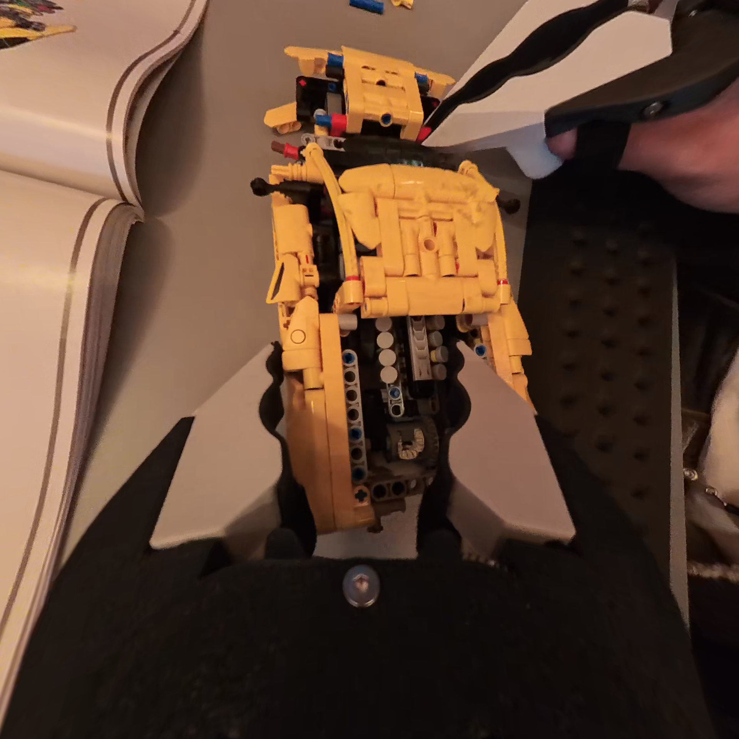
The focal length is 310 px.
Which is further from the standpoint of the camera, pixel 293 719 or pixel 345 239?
pixel 345 239

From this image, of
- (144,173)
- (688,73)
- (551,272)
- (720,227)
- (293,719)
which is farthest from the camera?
(720,227)

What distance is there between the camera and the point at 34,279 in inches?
4.87

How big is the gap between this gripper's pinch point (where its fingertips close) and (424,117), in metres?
0.140

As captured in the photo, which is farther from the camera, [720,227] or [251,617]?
[720,227]

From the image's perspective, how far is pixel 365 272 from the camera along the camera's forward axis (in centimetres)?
11.5

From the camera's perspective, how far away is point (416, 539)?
0.168m

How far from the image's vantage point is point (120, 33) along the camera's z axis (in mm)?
158

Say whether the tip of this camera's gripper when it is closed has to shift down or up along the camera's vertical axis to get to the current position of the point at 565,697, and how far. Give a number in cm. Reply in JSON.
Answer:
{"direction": "down", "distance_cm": 5.6}

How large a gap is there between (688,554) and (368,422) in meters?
0.263

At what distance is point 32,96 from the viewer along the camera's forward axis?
129 millimetres

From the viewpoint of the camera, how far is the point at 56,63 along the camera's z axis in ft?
0.436

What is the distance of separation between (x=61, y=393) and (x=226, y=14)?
242 mm

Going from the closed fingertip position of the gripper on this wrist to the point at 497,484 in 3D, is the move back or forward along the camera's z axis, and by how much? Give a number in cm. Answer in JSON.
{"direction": "back", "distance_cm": 8.3}

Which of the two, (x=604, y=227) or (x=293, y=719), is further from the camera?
(x=604, y=227)

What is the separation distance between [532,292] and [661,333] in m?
0.086

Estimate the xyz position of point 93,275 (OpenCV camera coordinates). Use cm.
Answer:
(-11.6, -3.9, 13.0)

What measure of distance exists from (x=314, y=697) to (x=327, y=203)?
0.154 meters

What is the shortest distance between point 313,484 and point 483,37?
346mm

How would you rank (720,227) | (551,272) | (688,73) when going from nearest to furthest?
(688,73) → (551,272) → (720,227)

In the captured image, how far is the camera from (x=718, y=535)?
20.9 centimetres

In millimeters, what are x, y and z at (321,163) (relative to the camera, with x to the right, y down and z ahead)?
(-20, -86, 130)

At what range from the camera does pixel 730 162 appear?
0.493ft

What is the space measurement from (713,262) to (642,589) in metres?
0.304

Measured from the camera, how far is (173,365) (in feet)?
0.508

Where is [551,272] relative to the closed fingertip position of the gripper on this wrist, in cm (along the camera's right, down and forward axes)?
(11.7, -4.8, 4.7)

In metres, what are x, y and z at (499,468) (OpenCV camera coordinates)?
(0.031, 0.024, 0.073)
